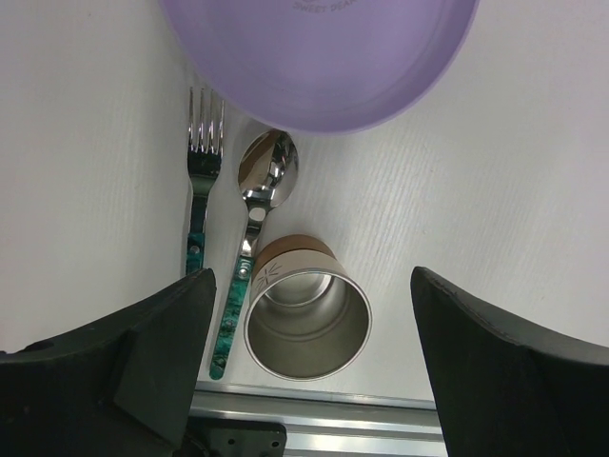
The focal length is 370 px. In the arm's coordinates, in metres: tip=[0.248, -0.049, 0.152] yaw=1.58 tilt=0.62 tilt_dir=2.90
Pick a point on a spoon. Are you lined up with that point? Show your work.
Spoon: pixel (267, 175)
Spot straight below the gripper: (282, 206)
Gap right in the picture ≈ -0.011 m
Gap up in the picture ≈ 0.026 m
Picture right, in the arm's axes = (cos(yaw), sin(yaw)) = (cos(1.58), sin(1.58)) = (-0.009, 1.000)
Picture up, in the arm's axes = (-sin(yaw), cos(yaw)) = (-1.000, -0.009)
Move = gap right × picture right + gap up × picture up = -0.011 × (-0.009, 1.000) + 0.026 × (-1.000, -0.009) = (-0.026, -0.011) m
New position = tip + move = (0.248, -0.049) + (-0.026, -0.011) = (0.222, -0.060) m
Length of the move = √((-0.026)² + (-0.011)²) = 0.028 m
Lined up (within 0.02 m)? 0.028 ≥ 0.02, so no
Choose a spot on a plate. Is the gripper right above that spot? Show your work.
Plate: pixel (307, 66)
Spot straight below the gripper: (282, 206)
Gap right in the picture ≈ 0.020 m
Gap up in the picture ≈ 0.098 m
Picture right, in the arm's axes = (cos(yaw), sin(yaw)) = (cos(1.58), sin(1.58)) = (-0.009, 1.000)
Picture up, in the arm's axes = (-sin(yaw), cos(yaw)) = (-1.000, -0.009)
Move = gap right × picture right + gap up × picture up = 0.020 × (-0.009, 1.000) + 0.098 × (-1.000, -0.009) = (-0.098, 0.019) m
New position = tip + move = (0.248, -0.049) + (-0.098, 0.019) = (0.150, -0.030) m
Length of the move = √((-0.098)² + 0.019²) = 0.100 m
Lined up (within 0.02 m)? 0.100 ≥ 0.02, so no
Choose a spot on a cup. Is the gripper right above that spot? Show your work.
Cup: pixel (309, 316)
Spot straight below the gripper: (282, 206)
Gap right in the picture ≈ 0.017 m
Gap up in the picture ≈ -0.084 m
Picture right, in the arm's axes = (cos(yaw), sin(yaw)) = (cos(1.58), sin(1.58)) = (-0.009, 1.000)
Picture up, in the arm's axes = (-sin(yaw), cos(yaw)) = (-1.000, -0.009)
Move = gap right × picture right + gap up × picture up = 0.017 × (-0.009, 1.000) + (-0.084) × (-1.000, -0.009) = (0.084, 0.018) m
New position = tip + move = (0.248, -0.049) + (0.084, 0.018) = (0.332, -0.031) m
Length of the move = √(0.084² + 0.018²) = 0.086 m
Lined up (within 0.02 m)? 0.086 ≥ 0.02, so no
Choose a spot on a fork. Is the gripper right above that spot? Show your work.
Fork: pixel (204, 156)
Spot straight below the gripper: (282, 206)
Gap right in the picture ≈ -0.054 m
Gap up in the picture ≈ 0.039 m
Picture right, in the arm's axes = (cos(yaw), sin(yaw)) = (cos(1.58), sin(1.58)) = (-0.009, 1.000)
Picture up, in the arm's axes = (-sin(yaw), cos(yaw)) = (-1.000, -0.009)
Move = gap right × picture right + gap up × picture up = -0.054 × (-0.009, 1.000) + 0.039 × (-1.000, -0.009) = (-0.039, -0.054) m
New position = tip + move = (0.248, -0.049) + (-0.039, -0.054) = (0.209, -0.103) m
Length of the move = √((-0.039)² + (-0.054)²) = 0.067 m
Lined up (within 0.02 m)? 0.067 ≥ 0.02, so no
